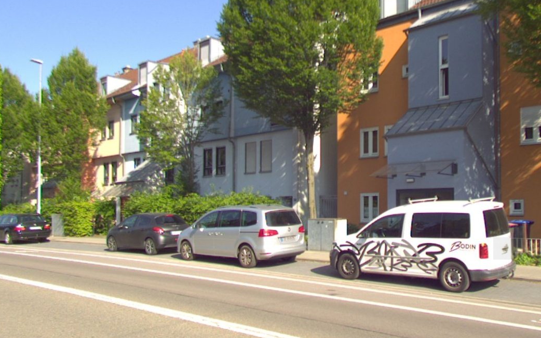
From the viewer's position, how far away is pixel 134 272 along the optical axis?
14.3 m

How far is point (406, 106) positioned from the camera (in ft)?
67.6

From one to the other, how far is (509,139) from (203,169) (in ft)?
54.2

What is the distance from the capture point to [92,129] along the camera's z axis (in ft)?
106

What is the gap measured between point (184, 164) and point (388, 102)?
13.0m

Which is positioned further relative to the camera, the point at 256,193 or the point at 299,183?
the point at 256,193

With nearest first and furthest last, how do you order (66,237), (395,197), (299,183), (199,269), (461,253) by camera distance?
(461,253) → (199,269) → (395,197) → (299,183) → (66,237)

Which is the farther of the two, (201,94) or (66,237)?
(66,237)

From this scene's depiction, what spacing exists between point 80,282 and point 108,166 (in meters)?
26.4

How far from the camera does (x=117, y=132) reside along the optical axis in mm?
35432

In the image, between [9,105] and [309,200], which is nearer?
[309,200]

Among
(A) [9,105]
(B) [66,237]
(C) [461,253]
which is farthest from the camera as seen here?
(A) [9,105]

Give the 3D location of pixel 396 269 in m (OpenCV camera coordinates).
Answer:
(2.79, 2.15, 11.23)

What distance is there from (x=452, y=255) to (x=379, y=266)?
1.82 m

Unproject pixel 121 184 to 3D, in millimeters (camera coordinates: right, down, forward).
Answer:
(-8406, 872, 30032)

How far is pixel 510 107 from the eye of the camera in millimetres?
17582

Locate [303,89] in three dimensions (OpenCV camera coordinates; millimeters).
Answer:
(1215, -2773, 18648)

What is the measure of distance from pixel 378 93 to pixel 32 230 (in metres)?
17.9

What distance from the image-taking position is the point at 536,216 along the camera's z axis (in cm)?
1668

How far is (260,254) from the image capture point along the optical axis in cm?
1411

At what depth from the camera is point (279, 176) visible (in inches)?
963

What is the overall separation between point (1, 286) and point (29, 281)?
0.99 m

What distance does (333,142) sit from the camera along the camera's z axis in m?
25.2
